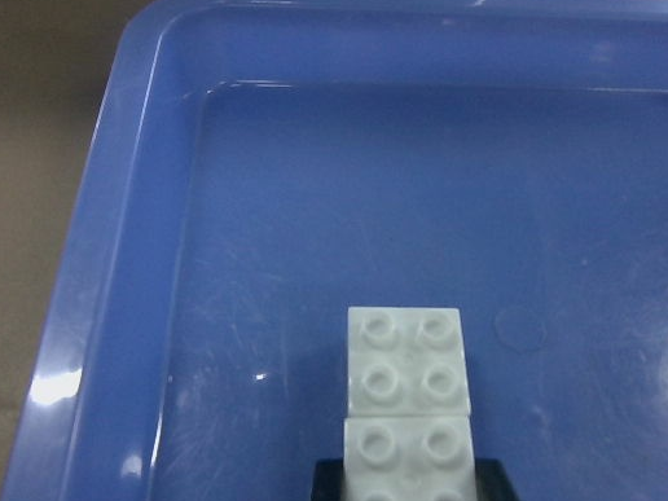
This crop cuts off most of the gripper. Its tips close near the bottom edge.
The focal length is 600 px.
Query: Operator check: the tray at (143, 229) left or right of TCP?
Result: Hmm, left.
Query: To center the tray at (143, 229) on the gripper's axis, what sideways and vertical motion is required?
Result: Move the gripper 78 millimetres left and 71 millimetres up.
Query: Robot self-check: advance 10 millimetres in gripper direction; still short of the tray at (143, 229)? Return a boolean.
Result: True
